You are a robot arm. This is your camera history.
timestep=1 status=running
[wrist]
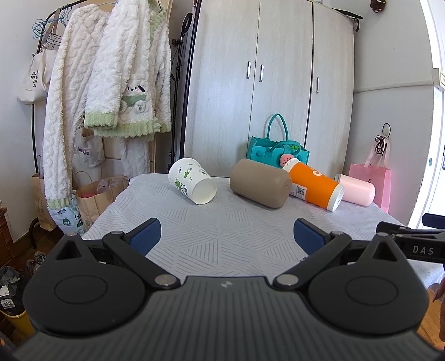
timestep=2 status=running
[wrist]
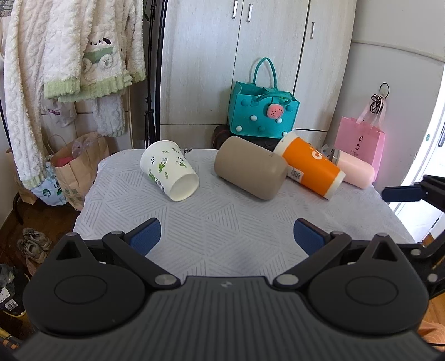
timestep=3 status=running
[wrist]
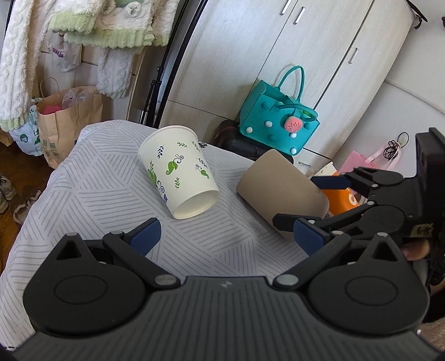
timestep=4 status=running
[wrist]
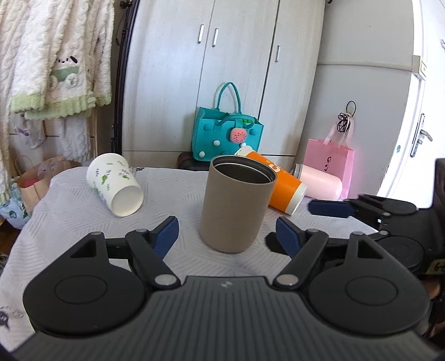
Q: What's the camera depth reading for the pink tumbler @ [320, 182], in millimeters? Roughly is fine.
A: 400mm.
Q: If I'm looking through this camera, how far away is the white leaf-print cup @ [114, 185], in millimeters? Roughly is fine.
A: 243mm.
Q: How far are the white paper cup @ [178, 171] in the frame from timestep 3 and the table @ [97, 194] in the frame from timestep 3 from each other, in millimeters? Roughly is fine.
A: 91mm.
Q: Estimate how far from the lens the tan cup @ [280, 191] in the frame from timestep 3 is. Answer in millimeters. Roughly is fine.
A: 231mm.
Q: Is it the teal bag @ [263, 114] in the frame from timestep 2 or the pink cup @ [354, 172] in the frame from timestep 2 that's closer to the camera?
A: The pink cup.
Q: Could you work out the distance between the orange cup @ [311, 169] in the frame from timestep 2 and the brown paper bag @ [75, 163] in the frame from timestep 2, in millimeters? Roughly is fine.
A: 905mm.
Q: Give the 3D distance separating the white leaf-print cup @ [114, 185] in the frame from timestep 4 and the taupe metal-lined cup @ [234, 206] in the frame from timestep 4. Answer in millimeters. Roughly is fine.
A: 157mm.
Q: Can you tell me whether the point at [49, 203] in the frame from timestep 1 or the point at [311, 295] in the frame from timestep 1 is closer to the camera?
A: The point at [311, 295] in the frame from timestep 1.
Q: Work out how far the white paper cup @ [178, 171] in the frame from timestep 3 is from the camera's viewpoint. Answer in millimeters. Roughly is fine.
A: 191mm.
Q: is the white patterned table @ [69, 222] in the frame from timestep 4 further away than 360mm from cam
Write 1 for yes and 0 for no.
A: 0
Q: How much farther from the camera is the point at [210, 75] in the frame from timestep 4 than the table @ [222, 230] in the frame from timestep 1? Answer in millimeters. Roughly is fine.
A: 634mm.
